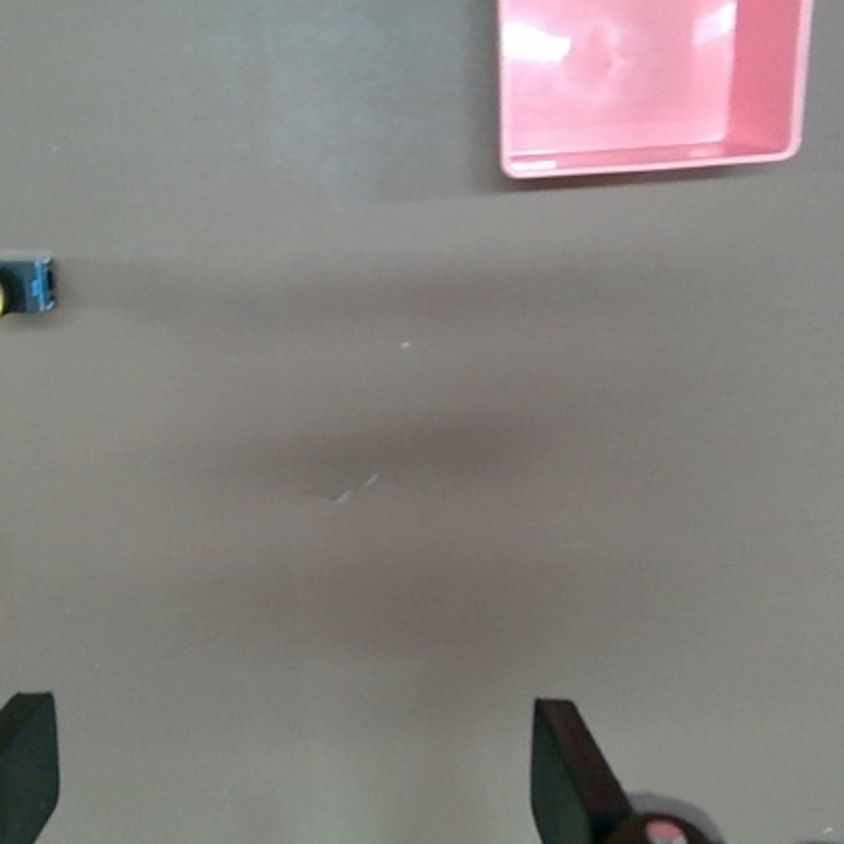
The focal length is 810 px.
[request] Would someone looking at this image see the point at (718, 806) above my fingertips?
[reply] No.
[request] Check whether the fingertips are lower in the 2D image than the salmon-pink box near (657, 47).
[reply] Yes.
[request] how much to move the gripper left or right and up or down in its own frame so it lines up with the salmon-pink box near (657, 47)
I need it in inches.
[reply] Move the gripper 7.1in to the right and 9.2in up.
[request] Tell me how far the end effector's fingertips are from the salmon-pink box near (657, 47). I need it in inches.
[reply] Close to 16.8in.
